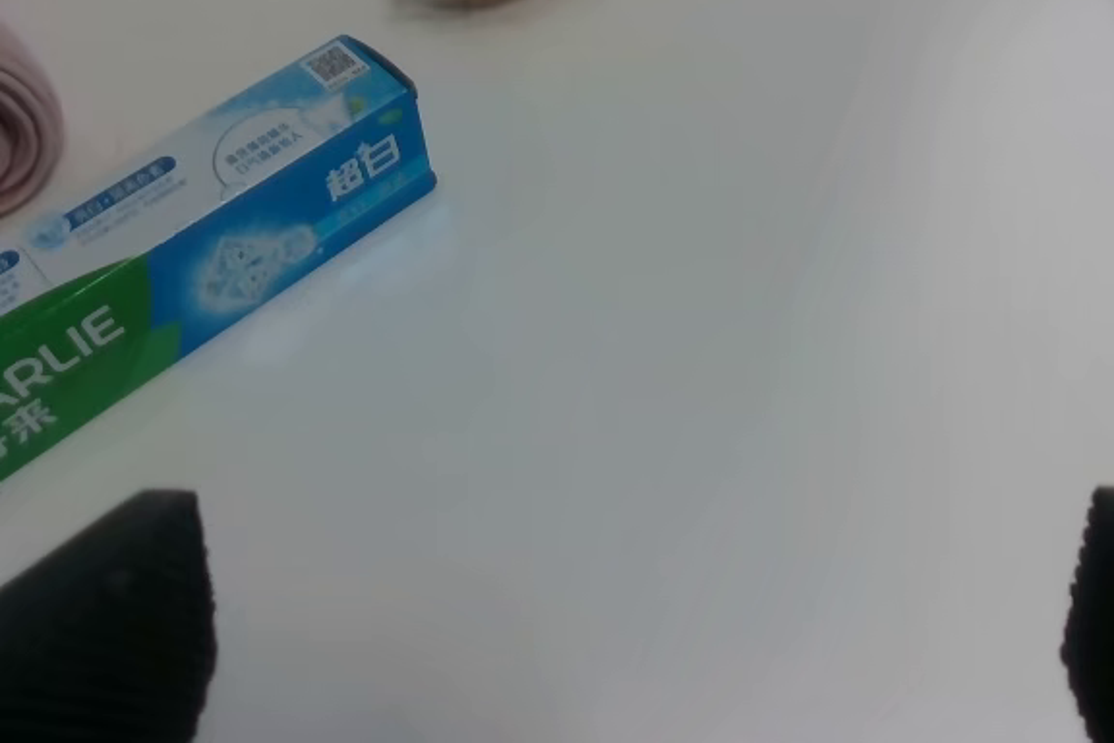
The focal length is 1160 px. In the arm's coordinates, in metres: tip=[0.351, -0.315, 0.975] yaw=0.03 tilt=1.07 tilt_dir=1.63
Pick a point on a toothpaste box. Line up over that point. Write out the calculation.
Toothpaste box: at (196, 229)
Going straight down, the gripper lands: below the image
Gap right in the image ≈ -0.158 m
Gap up in the image ≈ 0.216 m
Image right, in the arm's axes = (cos(yaw), sin(yaw)) = (cos(0.03), sin(0.03)) = (1.000, 0.030)
Image up, in the arm's axes = (-sin(yaw), cos(yaw)) = (-0.030, 1.000)
Move = gap right * image right + gap up * image up = -0.158 * (1.000, 0.030) + 0.216 * (-0.030, 1.000) = (-0.164, 0.211) m
New position = tip + move = (0.351, -0.315) + (-0.164, 0.211) = (0.187, -0.104) m
Length of the move = sqrt((-0.164)^2 + 0.211^2) = 0.267 m
Lined up to begin with (within 0.02 m)? 0.267 >= 0.02, so no
